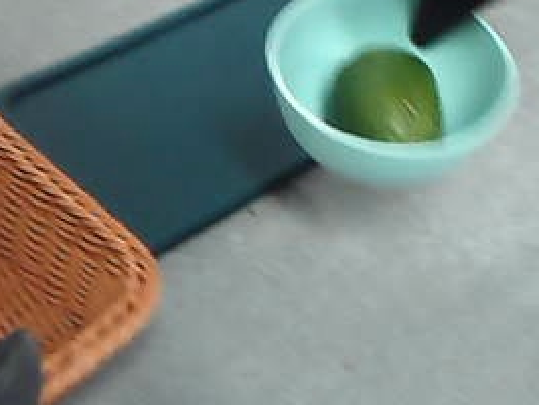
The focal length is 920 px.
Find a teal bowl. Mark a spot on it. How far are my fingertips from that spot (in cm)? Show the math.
Where the fingertips would meet: pixel (366, 351), depth ≈ 12.3 cm
Teal bowl: pixel (341, 19), depth ≈ 51.9 cm
Forward = object depth - fingertip depth = 51.9 - 12.3 = 39.6 cm
Right of the fingertips ≈ -1.1 cm
Down from the fingertips ≈ -9.3 cm
Straight-line distance = √(forward² + right² + down²) = √(39.6² + (-1.1)² + (-9.3)²) = 40.7 cm
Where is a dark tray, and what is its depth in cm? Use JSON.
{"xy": [163, 118], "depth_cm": 56.5}
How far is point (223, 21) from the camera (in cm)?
63.2
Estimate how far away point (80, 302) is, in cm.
45.0
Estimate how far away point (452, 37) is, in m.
0.519
